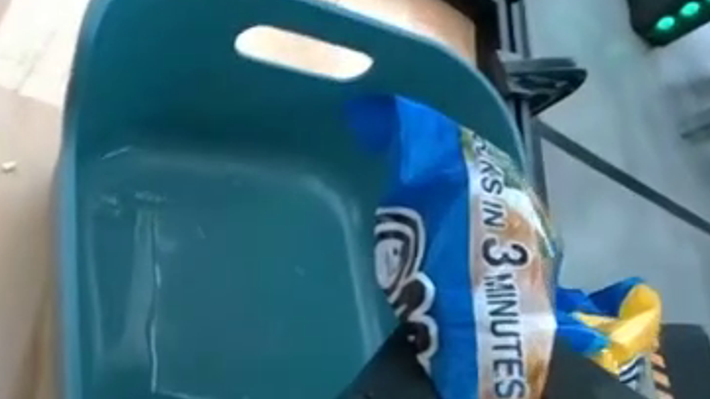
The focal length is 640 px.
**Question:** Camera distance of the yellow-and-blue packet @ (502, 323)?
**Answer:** 76 millimeters.

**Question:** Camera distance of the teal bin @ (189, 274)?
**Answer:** 211 millimeters.

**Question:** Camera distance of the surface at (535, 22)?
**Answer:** 2320 millimeters.

